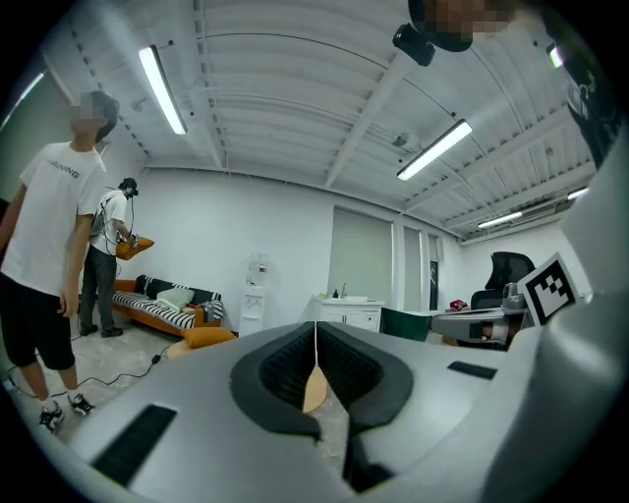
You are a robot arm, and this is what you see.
Can you tell how far the spot at 304,295 is from the camera? Give it in m.
2.24

I need the actual distance from the spot at 419,295 to the spot at 414,171, not the on-screen one. Give it in m.
2.79

Let me know the depth of the spot at 359,191. Give it in m.
2.63

